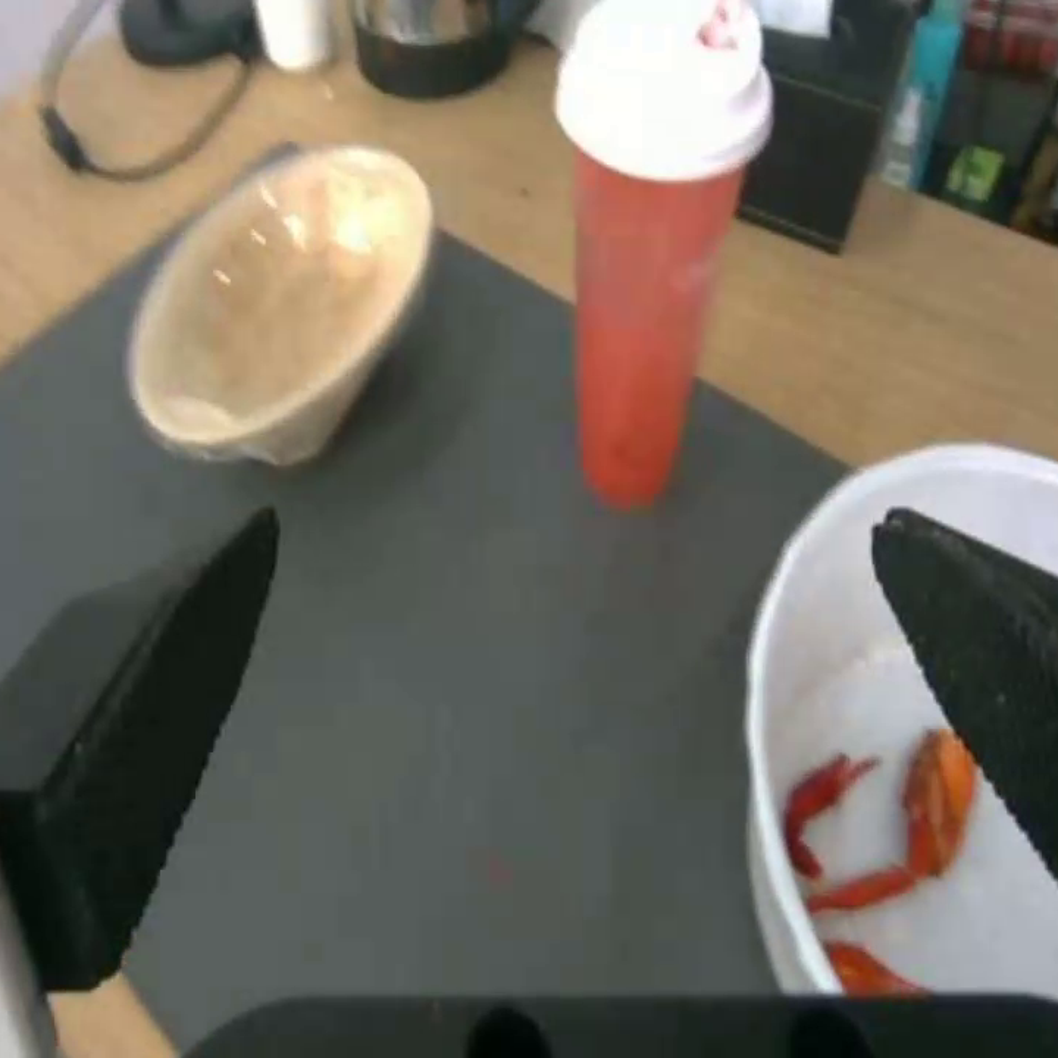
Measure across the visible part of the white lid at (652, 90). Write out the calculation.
True span ≈ 8.5 cm
Edges: (557, 90), (770, 90)
Apparent span = 770 - 557 = 213 px
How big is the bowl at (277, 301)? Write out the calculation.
True span ≈ 21.4 cm
Edges: (182, 451), (374, 150)
Apparent span = √((374 - 182)² + (451 - 150)²) = 357 px
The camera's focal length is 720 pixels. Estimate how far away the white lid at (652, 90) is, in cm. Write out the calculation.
Distance from the camera = focal length × true span / apparent span = 720 × 8.5 / 213 = 28.7 cm
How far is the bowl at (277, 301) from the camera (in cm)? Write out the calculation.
Distance from the camera = focal length × true span / apparent span = 720 × 21.4 / 357 = 43.2 cm
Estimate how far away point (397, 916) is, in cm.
31.0
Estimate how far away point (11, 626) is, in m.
0.388
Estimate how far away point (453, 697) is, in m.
0.360
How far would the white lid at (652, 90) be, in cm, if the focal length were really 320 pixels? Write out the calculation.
Distance from the camera = focal length × true span / apparent span = 320 × 8.5 / 213 = 12.8 cm
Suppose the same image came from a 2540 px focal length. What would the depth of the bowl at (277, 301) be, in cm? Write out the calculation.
Distance from the camera = focal length × true span / apparent span = 2540 × 21.4 / 357 = 152.3 cm
